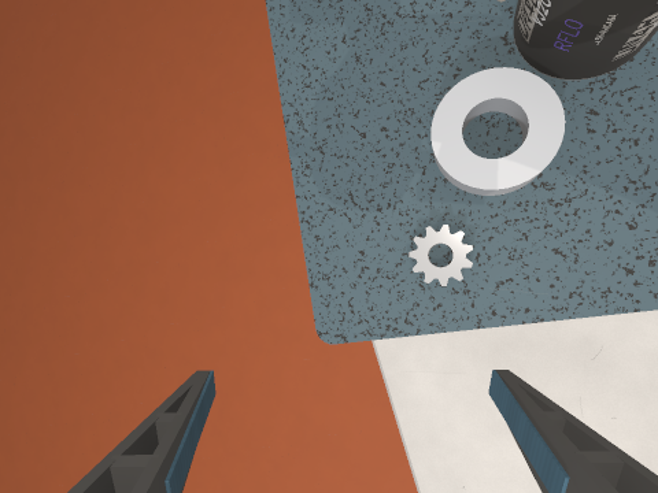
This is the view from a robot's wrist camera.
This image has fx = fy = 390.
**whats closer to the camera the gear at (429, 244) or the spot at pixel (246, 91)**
gear at (429, 244)

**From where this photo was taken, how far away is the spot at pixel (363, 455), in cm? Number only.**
91

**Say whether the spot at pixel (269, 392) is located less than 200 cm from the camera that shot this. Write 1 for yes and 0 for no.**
1

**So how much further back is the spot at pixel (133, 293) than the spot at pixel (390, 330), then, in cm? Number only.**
91

